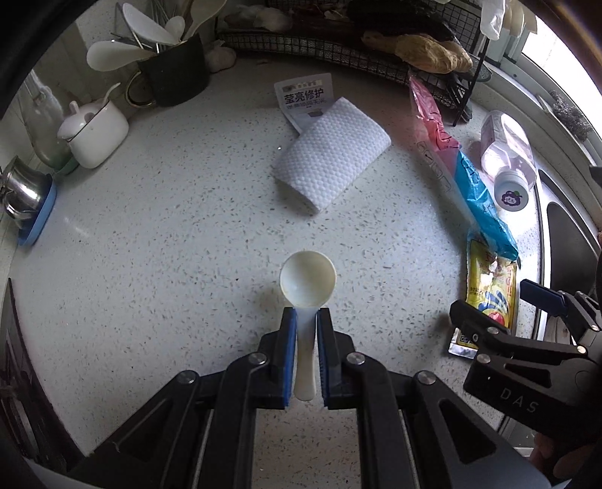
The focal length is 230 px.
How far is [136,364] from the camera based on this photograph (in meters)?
0.120

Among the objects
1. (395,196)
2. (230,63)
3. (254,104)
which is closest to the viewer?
(395,196)

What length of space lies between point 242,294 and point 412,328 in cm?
11.2

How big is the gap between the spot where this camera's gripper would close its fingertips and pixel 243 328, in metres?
0.039

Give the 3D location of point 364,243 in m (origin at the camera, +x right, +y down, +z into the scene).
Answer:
(0.041, -0.006, 0.152)

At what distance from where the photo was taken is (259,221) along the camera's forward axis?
15.9 centimetres

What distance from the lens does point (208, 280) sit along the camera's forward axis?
0.144 m

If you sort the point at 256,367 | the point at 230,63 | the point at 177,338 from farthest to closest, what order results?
the point at 230,63 > the point at 177,338 > the point at 256,367

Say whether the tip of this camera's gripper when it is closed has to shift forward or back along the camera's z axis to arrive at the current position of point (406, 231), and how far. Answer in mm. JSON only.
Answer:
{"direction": "forward", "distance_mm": 25}

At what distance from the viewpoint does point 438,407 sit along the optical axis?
0.044 metres

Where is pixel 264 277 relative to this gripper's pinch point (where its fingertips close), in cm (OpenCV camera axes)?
(-2.5, -1.8, 1.4)

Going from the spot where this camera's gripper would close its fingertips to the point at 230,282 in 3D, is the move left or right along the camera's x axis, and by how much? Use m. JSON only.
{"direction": "left", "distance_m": 0.048}

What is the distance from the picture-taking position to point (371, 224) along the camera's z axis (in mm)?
158

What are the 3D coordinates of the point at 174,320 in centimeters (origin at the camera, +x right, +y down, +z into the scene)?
(-8.8, 4.7, 13.3)

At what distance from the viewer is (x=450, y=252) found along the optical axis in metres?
0.149

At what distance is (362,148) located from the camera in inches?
6.41

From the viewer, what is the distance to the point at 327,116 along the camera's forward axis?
0.167 meters

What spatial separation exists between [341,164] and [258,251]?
86mm

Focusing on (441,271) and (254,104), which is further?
(254,104)

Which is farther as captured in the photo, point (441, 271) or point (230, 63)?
point (230, 63)

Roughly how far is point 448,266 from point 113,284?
26.5 centimetres

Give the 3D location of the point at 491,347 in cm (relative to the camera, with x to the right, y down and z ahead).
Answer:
(8.5, 4.4, 7.2)

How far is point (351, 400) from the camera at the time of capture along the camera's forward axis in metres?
0.058

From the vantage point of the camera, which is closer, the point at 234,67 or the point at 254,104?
the point at 254,104

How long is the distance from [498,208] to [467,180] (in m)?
0.065

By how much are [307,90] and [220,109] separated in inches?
3.96

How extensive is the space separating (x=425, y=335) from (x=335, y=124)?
17.2 centimetres
